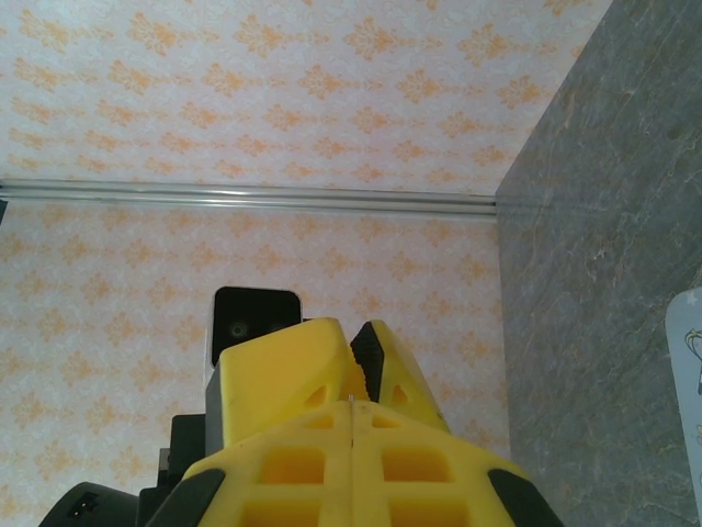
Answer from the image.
Which of these is closer to the viewer: pixel (456, 155) or pixel (214, 269)?
Answer: Pixel (456, 155)
Which of these is closer to the viewer: pixel (656, 412) or pixel (181, 283)?
Answer: Pixel (656, 412)
Which of these is closer to the viewer: pixel (315, 136) or pixel (620, 301)?
Answer: Pixel (620, 301)
Guess how far pixel (38, 87) is from the lens.
Answer: 569 millimetres
what is distance between pixel (620, 301) and pixel (214, 269)
Answer: 638 millimetres
From pixel (456, 155), how far is pixel (38, 87)?
Answer: 594 millimetres
